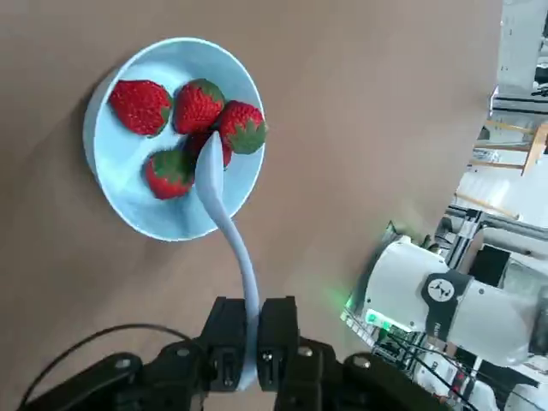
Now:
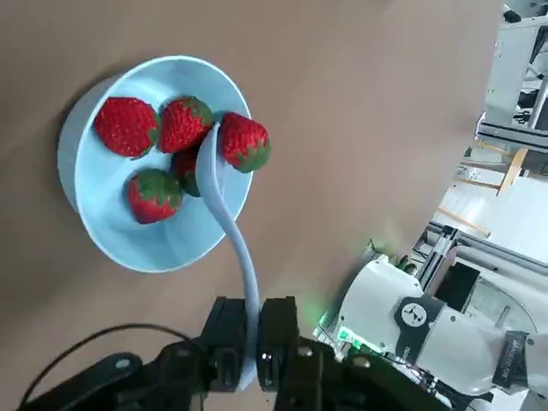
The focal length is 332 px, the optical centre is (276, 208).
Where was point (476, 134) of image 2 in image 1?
[491, 110]
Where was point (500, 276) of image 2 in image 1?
[534, 259]
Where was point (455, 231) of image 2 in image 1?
[480, 213]
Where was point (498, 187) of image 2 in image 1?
[522, 167]
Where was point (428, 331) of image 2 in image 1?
[457, 305]
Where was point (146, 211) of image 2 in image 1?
[162, 187]
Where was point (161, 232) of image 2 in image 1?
[181, 209]
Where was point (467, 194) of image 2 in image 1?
[489, 178]
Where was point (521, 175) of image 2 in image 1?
[545, 153]
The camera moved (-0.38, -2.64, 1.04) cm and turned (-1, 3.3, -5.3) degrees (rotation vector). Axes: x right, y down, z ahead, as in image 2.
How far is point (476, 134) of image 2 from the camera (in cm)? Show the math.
Match in image 1: (491, 110)
Lens distortion: small
With the camera's turn undone = (491, 110) rotated by (1, -3.3, 5.3) degrees = (474, 126)
Parallax in y = 126 - 134 = -8 px, too small to triangulate
Depth by eye ≈ 95.4 cm
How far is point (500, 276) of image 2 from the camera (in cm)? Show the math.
Match in image 1: (534, 259)
Lens distortion: small
With the camera's turn undone = (534, 259) rotated by (1, -3.3, 5.3) degrees = (499, 273)
Parallax in y = 273 - 276 = -3 px, too small to triangulate
Depth by eye ≈ 350.3 cm
